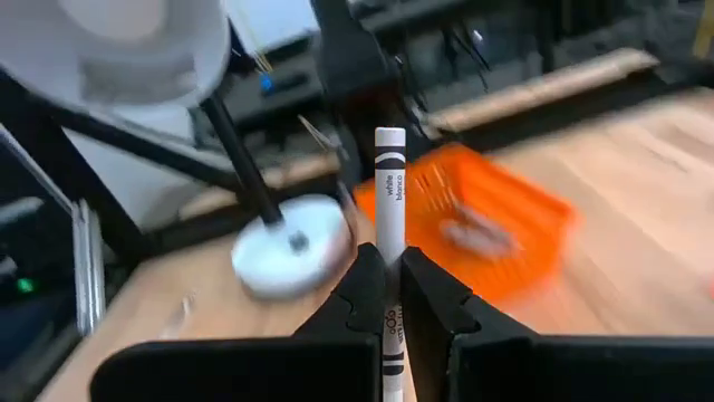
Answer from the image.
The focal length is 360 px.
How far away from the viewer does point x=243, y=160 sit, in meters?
0.369 m
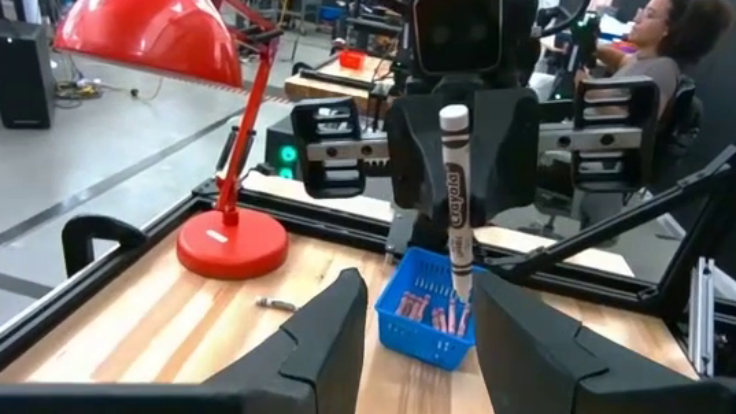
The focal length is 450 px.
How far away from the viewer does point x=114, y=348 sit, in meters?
0.440 m
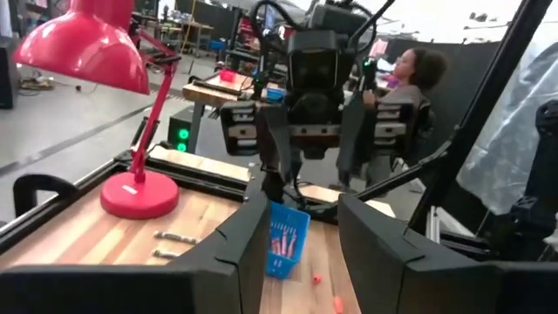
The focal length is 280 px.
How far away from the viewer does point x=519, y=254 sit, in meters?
0.684 m
